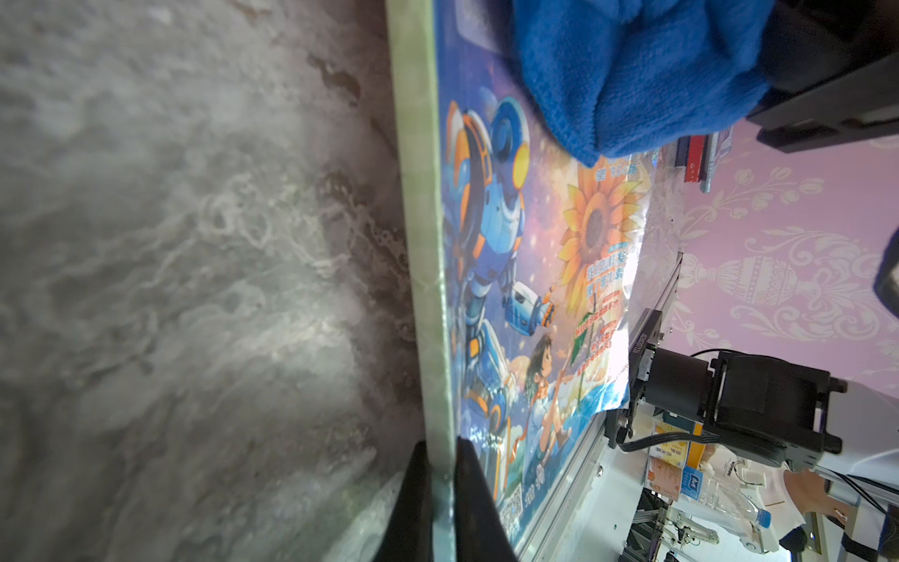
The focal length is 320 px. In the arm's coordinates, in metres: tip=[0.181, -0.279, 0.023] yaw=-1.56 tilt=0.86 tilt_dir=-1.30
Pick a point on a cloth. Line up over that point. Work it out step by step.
Cloth: at (641, 73)
Where the gripper would land: (419, 434)
Error right in the image ≈ 0.061 m
Error up in the image ≈ 0.103 m
Image right, in the arm's axes = (cos(yaw), sin(yaw)) = (cos(-1.56), sin(-1.56)) = (0.011, -1.000)
Image up, in the arm's axes = (-sin(yaw), cos(yaw)) = (1.000, 0.011)
Move = error right * image right + error up * image up = 0.061 * (0.011, -1.000) + 0.103 * (1.000, 0.011) = (0.104, -0.060) m
Goal = tip + move = (0.181, -0.279) + (0.104, -0.060) = (0.285, -0.339) m
Distance to move = sqrt(0.104^2 + (-0.060)^2) = 0.120 m
Lined up before moving (within 0.02 m)? 0.120 >= 0.02, so no
